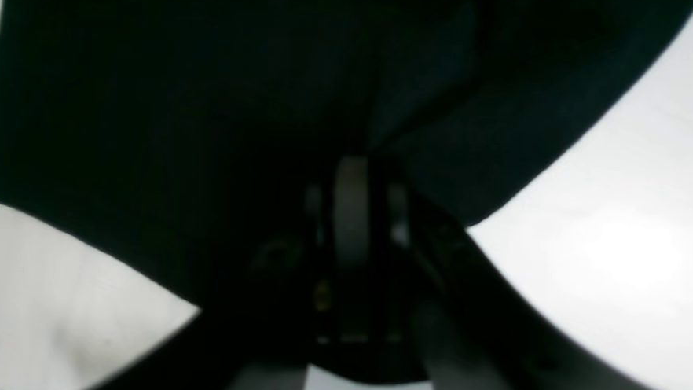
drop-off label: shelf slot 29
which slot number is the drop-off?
The drop-off is shelf slot 29.

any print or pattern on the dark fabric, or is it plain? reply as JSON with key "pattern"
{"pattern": "plain"}

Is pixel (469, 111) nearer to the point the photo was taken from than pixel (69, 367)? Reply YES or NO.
YES

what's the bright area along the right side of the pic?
It's a plain white surface, probably a tabletop.

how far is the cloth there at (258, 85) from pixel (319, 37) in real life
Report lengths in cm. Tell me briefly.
About 2.8 centimetres.

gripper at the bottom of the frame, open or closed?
looks closed

